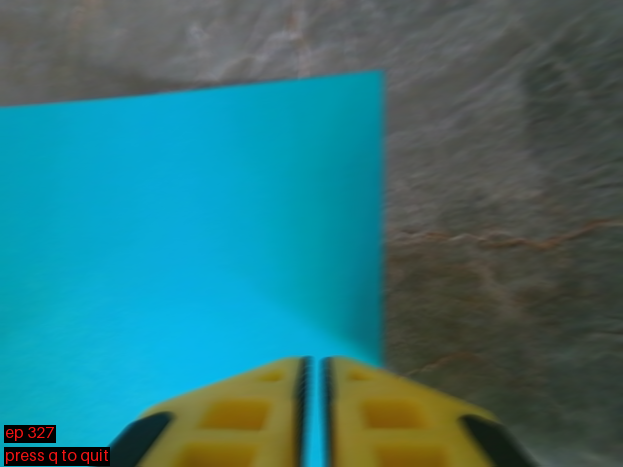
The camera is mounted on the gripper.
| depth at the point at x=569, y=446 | 7.7cm. |
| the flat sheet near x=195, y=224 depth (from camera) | 11.5cm. |
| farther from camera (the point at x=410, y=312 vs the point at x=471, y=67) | The point at x=410, y=312. |
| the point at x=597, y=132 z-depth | 6.1cm. |
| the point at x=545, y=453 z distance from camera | 8.0cm. |
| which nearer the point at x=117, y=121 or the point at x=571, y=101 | The point at x=571, y=101. |
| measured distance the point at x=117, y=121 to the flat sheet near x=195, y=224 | 4.3cm. |
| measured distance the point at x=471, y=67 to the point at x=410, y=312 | 5.3cm. |
